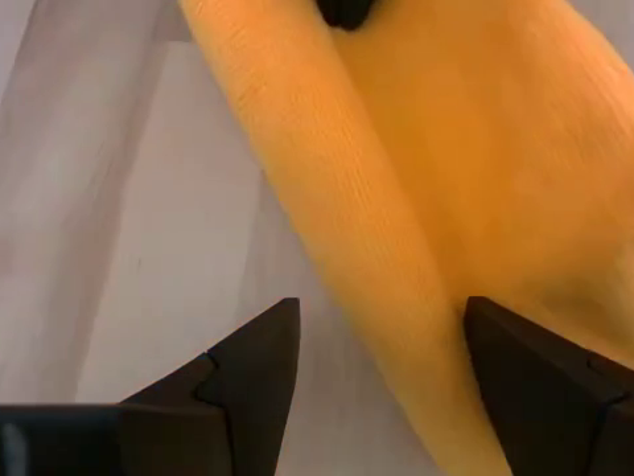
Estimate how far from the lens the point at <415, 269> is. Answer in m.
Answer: The camera is 0.114 meters from the point at <415, 269>.
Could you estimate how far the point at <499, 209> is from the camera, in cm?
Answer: It's 11.8 centimeters away.
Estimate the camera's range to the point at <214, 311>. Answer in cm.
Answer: 12.6 centimeters, roughly.
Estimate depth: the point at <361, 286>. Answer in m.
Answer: The depth is 0.115 meters.
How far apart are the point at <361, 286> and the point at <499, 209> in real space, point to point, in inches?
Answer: roughly 1.8 inches
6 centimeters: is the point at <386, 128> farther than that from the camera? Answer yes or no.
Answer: yes
